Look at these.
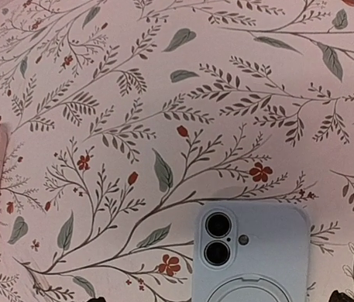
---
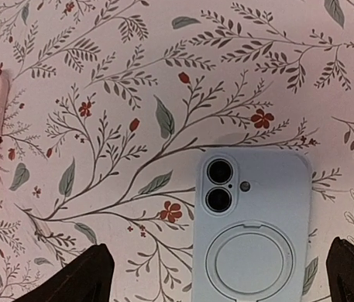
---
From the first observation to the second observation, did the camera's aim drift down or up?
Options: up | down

down

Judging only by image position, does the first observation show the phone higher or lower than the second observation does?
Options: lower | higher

lower

